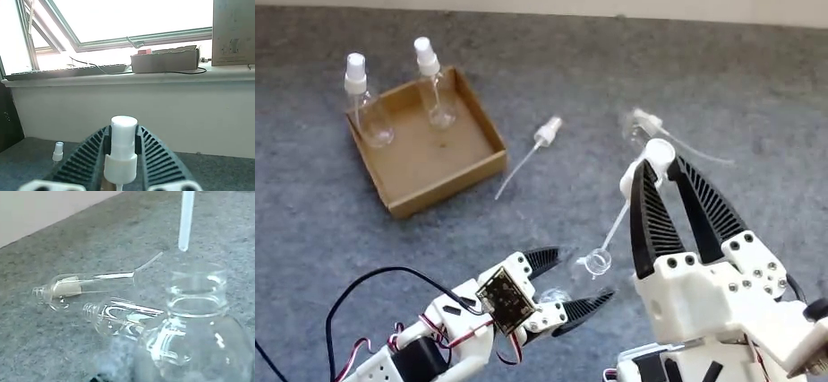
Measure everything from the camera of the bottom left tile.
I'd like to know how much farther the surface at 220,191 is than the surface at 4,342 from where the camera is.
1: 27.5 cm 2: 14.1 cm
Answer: 1: 27.5 cm
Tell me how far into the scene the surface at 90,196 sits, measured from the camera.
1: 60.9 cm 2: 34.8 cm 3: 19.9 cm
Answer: 1: 60.9 cm
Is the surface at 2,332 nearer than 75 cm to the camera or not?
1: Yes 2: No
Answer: 1: Yes
